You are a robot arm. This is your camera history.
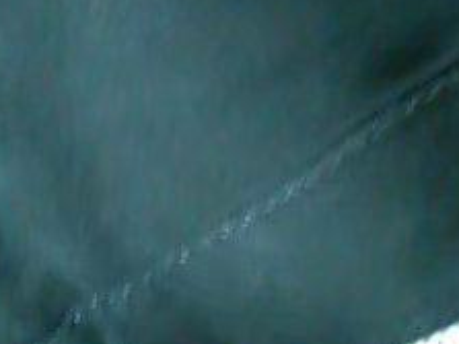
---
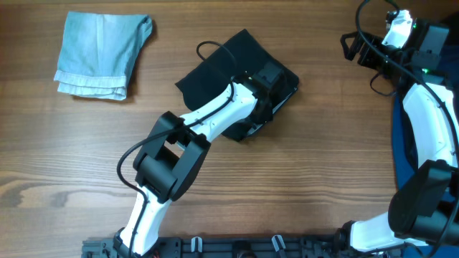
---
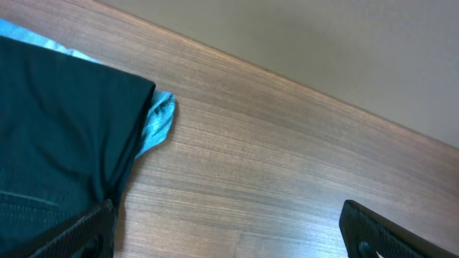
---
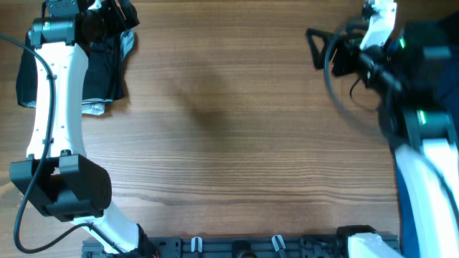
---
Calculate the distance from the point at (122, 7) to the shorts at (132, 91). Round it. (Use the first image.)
1 centimetre.
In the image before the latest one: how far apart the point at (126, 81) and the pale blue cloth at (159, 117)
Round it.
6 centimetres.
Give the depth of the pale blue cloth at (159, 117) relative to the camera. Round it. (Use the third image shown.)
31 centimetres.
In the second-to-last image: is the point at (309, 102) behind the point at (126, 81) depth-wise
Yes.
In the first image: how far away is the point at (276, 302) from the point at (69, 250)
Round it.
3 centimetres.
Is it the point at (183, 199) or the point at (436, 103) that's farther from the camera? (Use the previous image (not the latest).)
The point at (436, 103).
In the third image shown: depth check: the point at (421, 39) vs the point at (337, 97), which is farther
The point at (337, 97).
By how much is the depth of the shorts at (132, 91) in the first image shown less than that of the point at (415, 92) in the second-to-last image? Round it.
30 centimetres.
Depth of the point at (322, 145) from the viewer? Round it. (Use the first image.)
10 centimetres.
